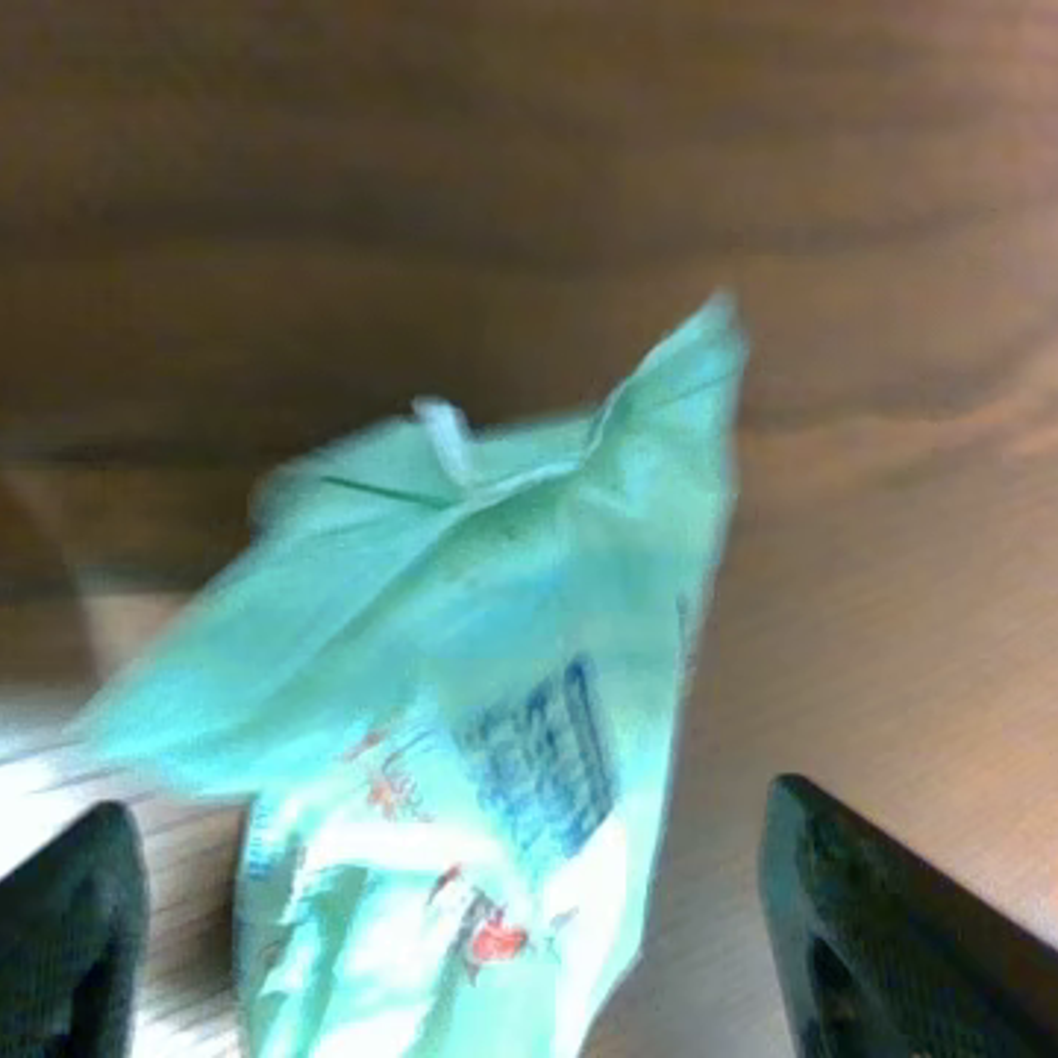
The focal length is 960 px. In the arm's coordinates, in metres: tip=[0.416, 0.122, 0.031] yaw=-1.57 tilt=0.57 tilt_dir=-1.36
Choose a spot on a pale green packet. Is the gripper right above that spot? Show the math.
Pale green packet: at (415, 677)
Where the gripper would land: (334, 774)
Gap right in the image ≈ 0.010 m
Gap up in the image ≈ 0.011 m
Image right, in the arm's axes = (cos(yaw), sin(yaw)) = (cos(-1.57), sin(-1.57)) = (0.001, -1.000)
Image up, in the arm's axes = (-sin(yaw), cos(yaw)) = (1.000, 0.001)
Move = gap right × image right + gap up × image up = 0.010 × (0.001, -1.000) + 0.011 × (1.000, 0.001) = (0.011, -0.010) m
Goal = tip + move = (0.416, 0.122) + (0.011, -0.010) = (0.427, 0.112) m
Length of the move = √(0.011² + (-0.010)²) = 0.015 m
Lined up (within 0.02 m)? 0.015 < 0.02, so yes
